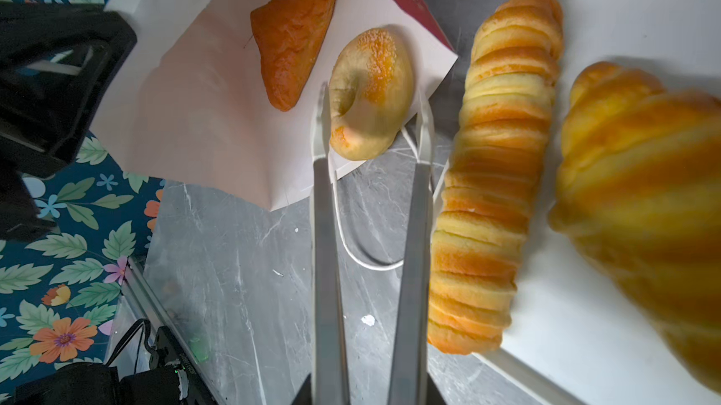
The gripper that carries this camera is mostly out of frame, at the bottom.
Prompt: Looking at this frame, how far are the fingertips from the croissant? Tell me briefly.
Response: 12.8 centimetres, roughly.

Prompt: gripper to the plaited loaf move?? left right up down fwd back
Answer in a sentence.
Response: Move the gripper 7.2 centimetres right, 3.9 centimetres up and 8.7 centimetres forward.

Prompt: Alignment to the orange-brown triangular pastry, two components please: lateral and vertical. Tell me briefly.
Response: 7.2 centimetres left and 11.6 centimetres up in the tool frame.

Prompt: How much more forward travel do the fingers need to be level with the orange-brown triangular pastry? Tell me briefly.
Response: Roughly 26.4 centimetres ahead of the tips.

